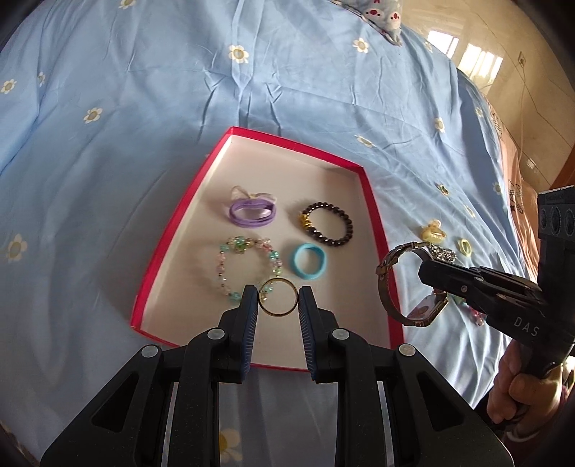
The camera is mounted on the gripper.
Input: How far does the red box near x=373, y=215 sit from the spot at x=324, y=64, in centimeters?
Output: I'd say 40.0 cm.
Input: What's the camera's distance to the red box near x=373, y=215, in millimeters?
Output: Estimated at 260 mm.
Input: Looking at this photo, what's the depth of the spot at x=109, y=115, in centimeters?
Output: Depth: 29.5 cm.
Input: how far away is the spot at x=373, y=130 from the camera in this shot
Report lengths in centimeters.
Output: I'd estimate 44.0 cm.
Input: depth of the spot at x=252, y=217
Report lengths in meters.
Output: Maybe 0.228 m.
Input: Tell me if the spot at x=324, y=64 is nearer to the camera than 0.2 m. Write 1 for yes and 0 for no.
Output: 0
